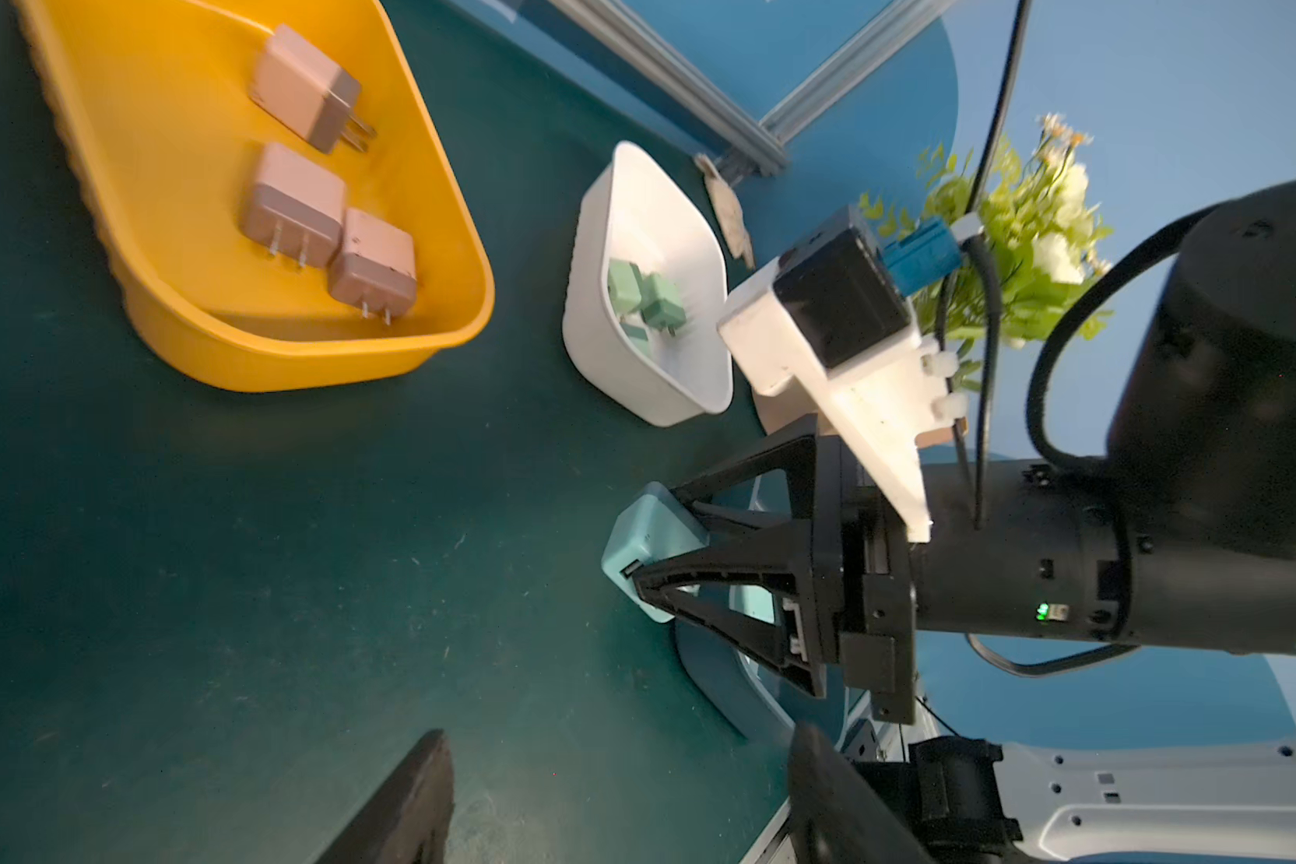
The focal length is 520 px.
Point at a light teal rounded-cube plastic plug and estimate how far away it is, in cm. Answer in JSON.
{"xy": [655, 531], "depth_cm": 21.7}
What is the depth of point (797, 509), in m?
0.22
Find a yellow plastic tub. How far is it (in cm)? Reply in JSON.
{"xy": [151, 12], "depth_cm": 26.4}
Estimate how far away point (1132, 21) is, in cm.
54.4
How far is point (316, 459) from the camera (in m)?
0.25
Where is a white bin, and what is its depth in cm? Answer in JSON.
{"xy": [644, 226], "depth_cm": 55.2}
